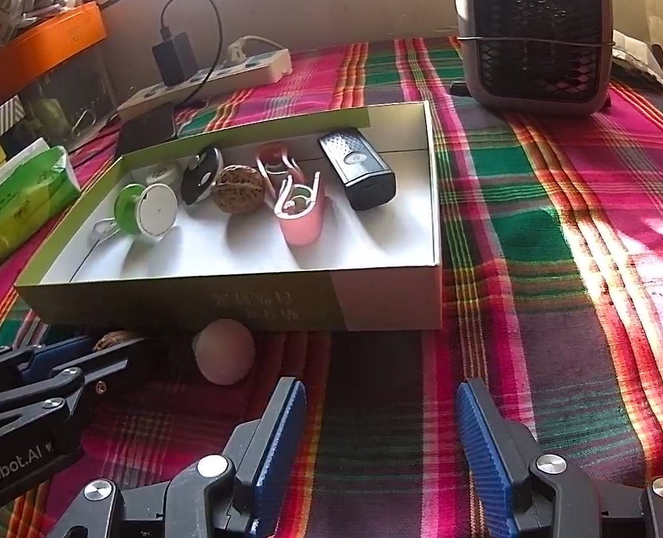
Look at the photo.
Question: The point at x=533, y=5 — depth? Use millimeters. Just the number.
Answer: 209

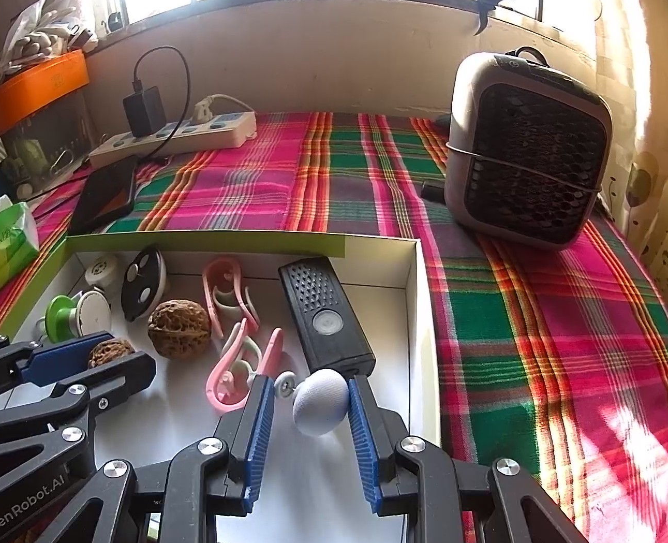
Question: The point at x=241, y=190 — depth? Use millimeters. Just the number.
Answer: 265

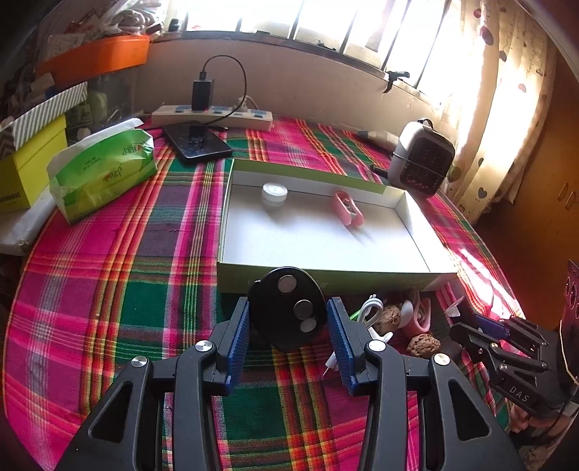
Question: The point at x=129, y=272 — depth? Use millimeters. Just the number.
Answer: 148

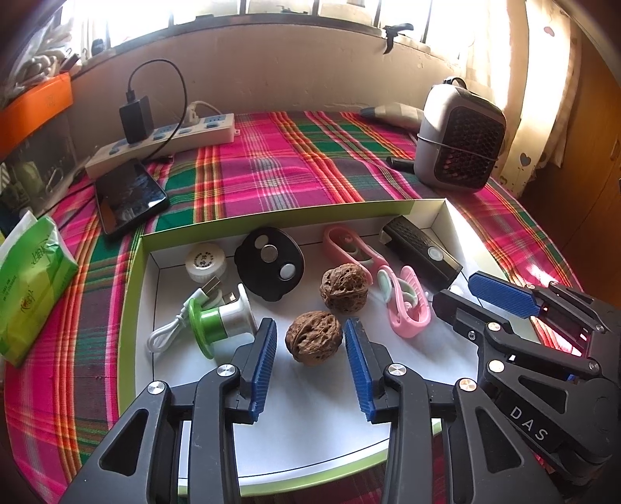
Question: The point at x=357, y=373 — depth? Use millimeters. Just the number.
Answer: 89

